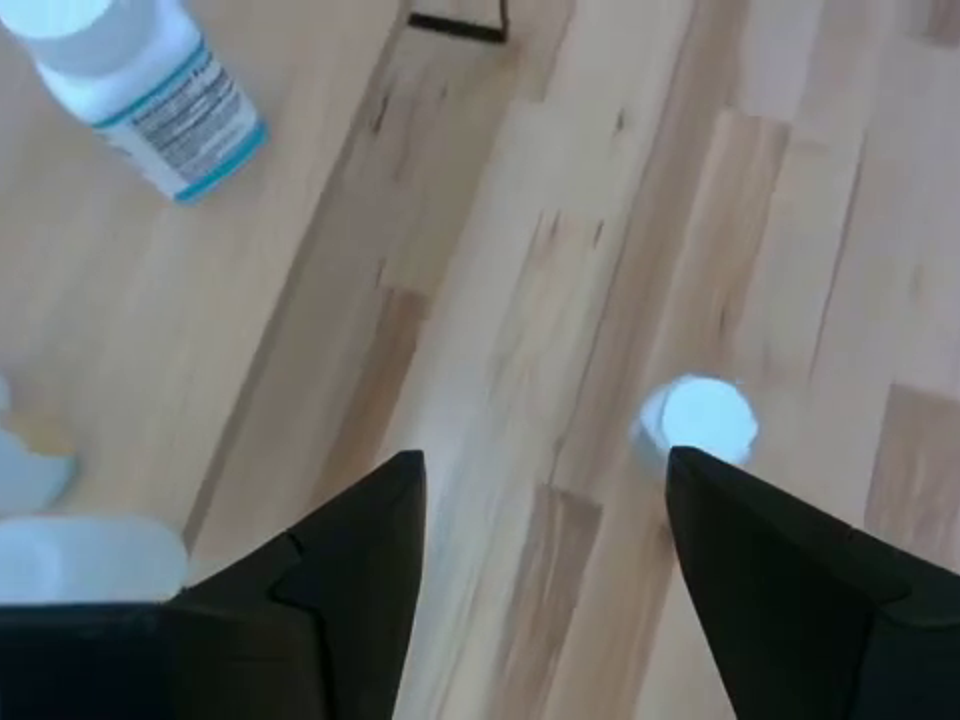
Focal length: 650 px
- How far ahead of the fingertips is the white cap seen at (83, 37), measured along the gripper's pointing direction? Reply in plain English.
- Looks like 109 mm.
- Straight-line distance, gripper fingertips to the bottle seen at (37, 561)? Reply in plain English.
- About 151 mm straight-line.
- sideways and vertical correction to aim the gripper at the white cap seen at (83, 37)? Reply in plain English.
- 127 mm left and 82 mm up should do it.
